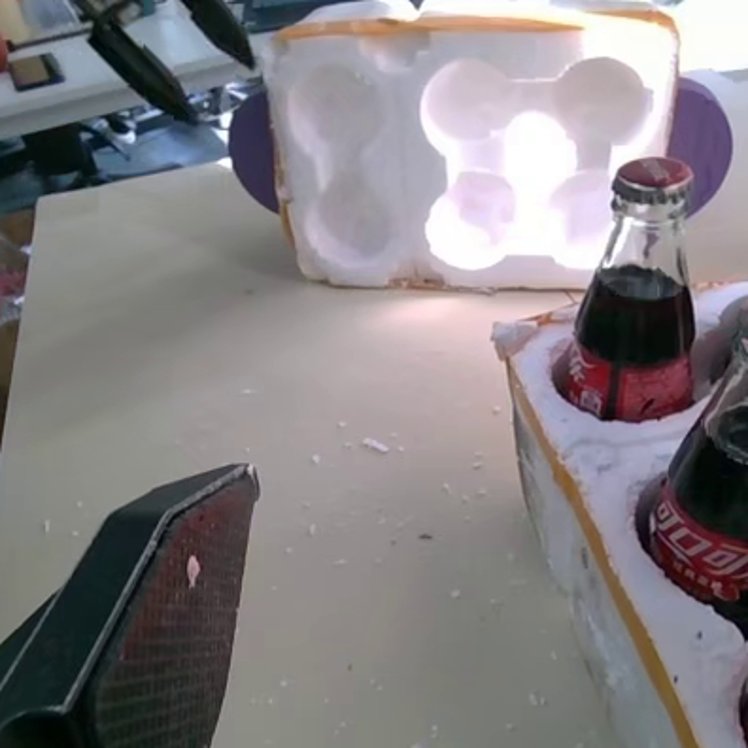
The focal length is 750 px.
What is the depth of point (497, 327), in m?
0.332
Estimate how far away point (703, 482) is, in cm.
22.6
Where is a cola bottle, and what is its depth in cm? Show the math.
Pixel: (624, 367)
Endpoints: (621, 418), (628, 163)
Size in pixels = sqrt((628 - 621)^2 + (418 - 163)^2) = 255 px
Actual size: about 9.3 cm
Distance from the camera = focal length * actual size / size in pixels = 750 * 9.3 / 255 = 27.4 cm
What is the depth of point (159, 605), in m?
0.068
